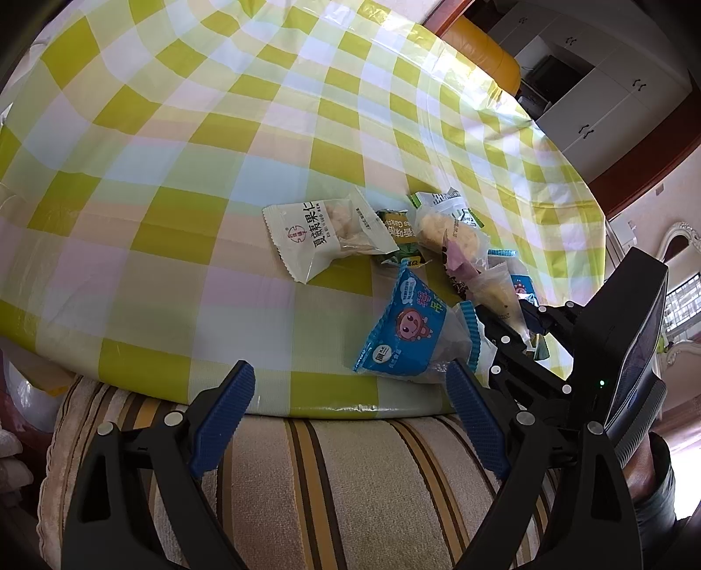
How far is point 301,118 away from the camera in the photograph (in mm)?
247

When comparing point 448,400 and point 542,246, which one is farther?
point 542,246

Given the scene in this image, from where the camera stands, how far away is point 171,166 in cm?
15.6

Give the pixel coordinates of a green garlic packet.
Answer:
(396, 232)

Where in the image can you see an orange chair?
(482, 48)

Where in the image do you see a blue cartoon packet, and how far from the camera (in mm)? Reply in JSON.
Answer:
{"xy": [407, 333], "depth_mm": 159}

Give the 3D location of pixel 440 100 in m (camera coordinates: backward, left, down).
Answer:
(-0.417, -0.176, -0.381)

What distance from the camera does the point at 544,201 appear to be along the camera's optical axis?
43.7 cm

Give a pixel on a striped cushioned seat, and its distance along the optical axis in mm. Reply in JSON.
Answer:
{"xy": [342, 482], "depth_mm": 101}

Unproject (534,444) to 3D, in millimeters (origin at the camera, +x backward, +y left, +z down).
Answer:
(-55, -52, 43)

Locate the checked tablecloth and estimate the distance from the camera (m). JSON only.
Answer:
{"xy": [218, 131], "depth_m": 0.189}

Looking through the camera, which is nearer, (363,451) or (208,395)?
(208,395)

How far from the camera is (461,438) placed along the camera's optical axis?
0.508 feet

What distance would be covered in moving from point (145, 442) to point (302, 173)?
214mm

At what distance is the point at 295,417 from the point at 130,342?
102mm

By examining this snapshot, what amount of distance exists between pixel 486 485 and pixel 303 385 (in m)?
0.131

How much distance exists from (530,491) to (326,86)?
0.437m

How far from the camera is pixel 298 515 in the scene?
0.263 feet

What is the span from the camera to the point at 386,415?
0.162 metres

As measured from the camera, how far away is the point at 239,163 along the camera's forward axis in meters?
0.186

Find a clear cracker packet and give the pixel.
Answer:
[443,228]

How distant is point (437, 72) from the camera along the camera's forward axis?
1.299 ft

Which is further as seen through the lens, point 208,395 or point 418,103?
point 418,103
